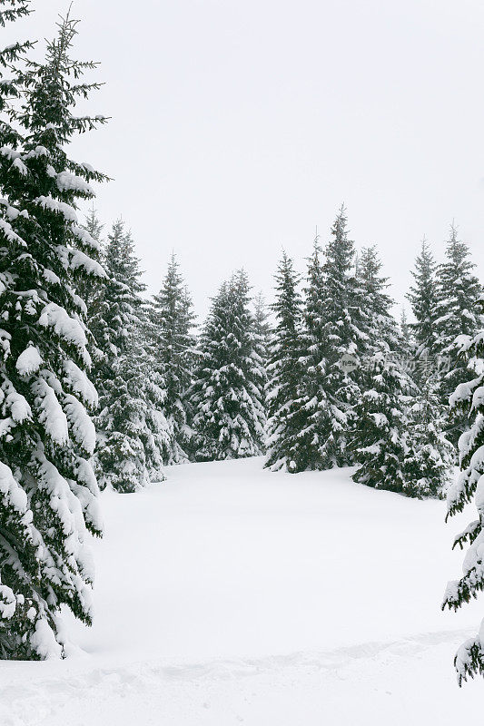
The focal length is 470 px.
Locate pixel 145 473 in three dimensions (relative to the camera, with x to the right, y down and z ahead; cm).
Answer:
(-435, 498, 2138)

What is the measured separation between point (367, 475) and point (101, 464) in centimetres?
1135

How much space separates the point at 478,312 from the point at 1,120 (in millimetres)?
26509

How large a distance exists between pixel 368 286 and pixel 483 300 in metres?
25.0

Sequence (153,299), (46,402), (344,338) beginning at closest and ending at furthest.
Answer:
(46,402)
(344,338)
(153,299)

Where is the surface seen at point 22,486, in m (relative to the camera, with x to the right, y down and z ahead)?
(-3.44, 1.94, 7.40)

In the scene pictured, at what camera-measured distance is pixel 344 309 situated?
25.8 m

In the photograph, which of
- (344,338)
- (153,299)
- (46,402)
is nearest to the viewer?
(46,402)

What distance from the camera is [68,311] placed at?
823 cm

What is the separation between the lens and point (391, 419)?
1988 centimetres

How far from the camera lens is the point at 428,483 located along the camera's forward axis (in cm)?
1795

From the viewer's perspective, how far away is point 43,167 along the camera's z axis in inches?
301

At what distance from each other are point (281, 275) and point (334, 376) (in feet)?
23.5

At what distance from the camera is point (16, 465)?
7.41 m

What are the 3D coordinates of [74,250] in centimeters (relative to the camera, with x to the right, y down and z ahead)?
(-283, -191, 800)

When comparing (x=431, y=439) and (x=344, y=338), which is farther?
(x=344, y=338)

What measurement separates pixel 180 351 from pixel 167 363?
1.30 m

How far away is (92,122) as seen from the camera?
27.1ft

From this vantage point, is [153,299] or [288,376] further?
[153,299]

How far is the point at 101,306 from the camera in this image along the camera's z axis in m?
15.2

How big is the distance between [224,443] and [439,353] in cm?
1486

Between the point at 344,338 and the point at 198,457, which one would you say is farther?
the point at 198,457

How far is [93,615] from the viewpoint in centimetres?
766
